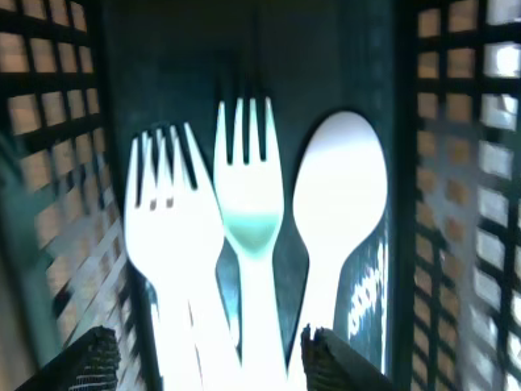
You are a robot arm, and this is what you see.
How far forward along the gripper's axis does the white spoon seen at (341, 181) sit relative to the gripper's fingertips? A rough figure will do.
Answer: Around 3 in to go.
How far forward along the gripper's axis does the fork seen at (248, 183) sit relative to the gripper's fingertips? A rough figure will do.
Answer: Around 3 in to go.
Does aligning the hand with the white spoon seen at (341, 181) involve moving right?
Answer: Yes
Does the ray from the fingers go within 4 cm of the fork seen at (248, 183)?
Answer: Yes
